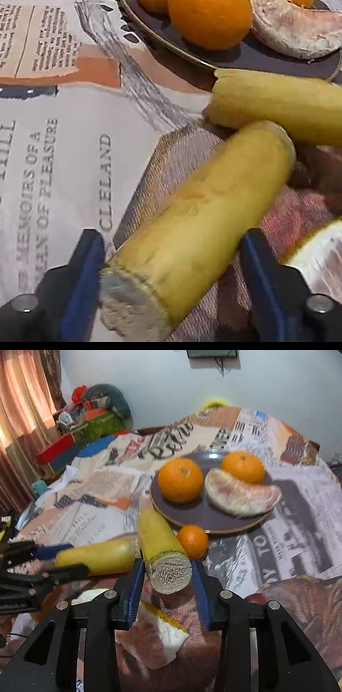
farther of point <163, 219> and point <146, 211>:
point <146, 211>
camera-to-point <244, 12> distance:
0.206 m
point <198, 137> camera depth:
0.183 m
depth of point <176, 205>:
0.123 m
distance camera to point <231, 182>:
0.130 m
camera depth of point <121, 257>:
0.108 m
